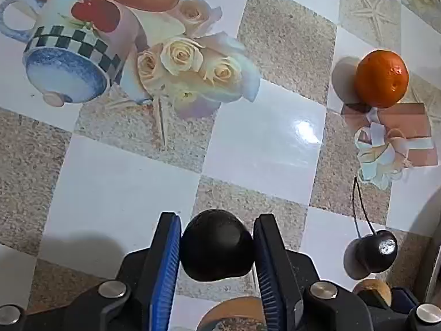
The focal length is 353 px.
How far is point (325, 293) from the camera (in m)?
0.073
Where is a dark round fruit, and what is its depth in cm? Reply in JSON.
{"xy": [216, 253], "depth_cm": 10.8}
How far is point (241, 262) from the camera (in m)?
0.110
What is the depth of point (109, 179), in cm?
16.1
